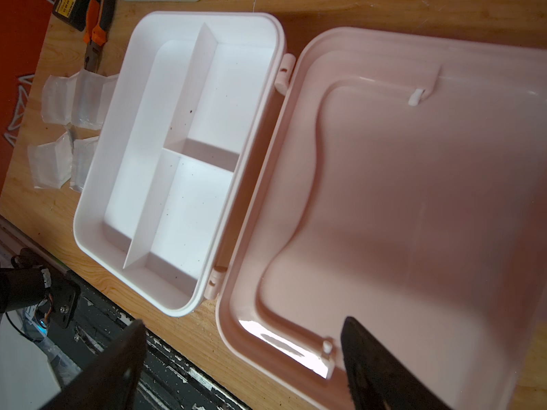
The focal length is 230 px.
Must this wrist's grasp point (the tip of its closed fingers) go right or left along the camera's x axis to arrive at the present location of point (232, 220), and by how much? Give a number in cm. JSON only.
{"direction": "left", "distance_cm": 2.0}

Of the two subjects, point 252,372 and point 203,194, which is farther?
point 252,372

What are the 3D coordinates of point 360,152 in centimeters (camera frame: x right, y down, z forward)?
(6.1, -3.5, 17.4)

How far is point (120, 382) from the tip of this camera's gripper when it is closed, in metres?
0.047

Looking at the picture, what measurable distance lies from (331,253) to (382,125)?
0.091 m

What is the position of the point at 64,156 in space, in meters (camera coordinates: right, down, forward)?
(-0.421, -0.091, 0.410)

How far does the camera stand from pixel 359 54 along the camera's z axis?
0.159 m

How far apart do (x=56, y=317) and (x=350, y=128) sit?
542mm

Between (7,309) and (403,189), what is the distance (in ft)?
1.839

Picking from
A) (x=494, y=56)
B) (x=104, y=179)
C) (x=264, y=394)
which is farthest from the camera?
(x=264, y=394)

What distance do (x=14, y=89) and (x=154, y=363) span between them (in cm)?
67.3

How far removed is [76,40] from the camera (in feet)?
1.429

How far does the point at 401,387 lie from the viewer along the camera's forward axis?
0.068 metres

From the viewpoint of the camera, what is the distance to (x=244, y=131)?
0.185 metres

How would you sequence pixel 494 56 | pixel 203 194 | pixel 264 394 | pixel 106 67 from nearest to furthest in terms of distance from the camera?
pixel 494 56, pixel 203 194, pixel 264 394, pixel 106 67

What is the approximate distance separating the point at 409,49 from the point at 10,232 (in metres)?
0.741

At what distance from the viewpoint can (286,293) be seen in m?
0.175

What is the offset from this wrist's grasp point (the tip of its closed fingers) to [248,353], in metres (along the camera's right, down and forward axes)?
(-0.007, 0.048, 0.066)

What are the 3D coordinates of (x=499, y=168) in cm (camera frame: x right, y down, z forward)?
(13.3, -2.0, 15.5)

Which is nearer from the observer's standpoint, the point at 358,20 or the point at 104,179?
the point at 104,179

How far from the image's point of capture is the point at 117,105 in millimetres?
210

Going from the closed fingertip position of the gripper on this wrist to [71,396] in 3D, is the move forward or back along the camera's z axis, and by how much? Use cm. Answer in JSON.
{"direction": "back", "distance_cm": 4.1}

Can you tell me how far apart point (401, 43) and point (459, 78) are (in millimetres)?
41

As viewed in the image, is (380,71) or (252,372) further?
(252,372)

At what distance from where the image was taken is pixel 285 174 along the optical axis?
173 millimetres

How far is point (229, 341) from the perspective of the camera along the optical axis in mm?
162

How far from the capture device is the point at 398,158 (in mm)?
169
